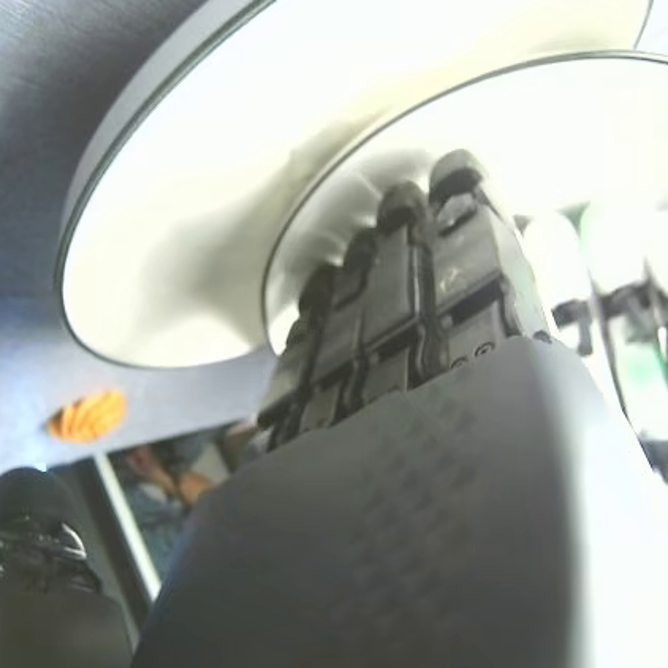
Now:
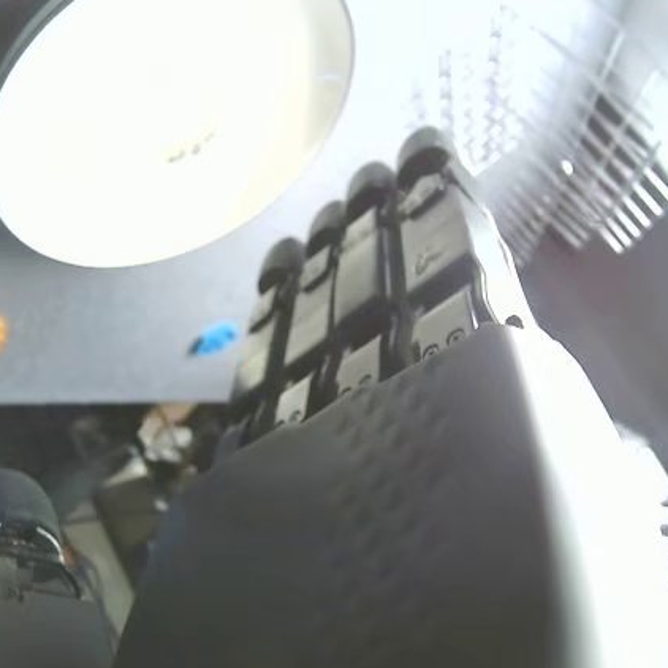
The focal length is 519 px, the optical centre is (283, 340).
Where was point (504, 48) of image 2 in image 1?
out of view
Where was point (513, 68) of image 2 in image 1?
out of view
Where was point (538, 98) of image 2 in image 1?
out of view
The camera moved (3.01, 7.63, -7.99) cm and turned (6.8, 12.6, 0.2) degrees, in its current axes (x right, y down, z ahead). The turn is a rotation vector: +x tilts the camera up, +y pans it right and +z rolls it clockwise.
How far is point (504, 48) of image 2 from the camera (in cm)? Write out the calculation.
In image 1: out of view, so can't triangulate
Depth ≈ 40.9 cm
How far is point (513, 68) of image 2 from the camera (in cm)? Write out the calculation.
In image 1: out of view, so can't triangulate
Depth ≈ 44.7 cm
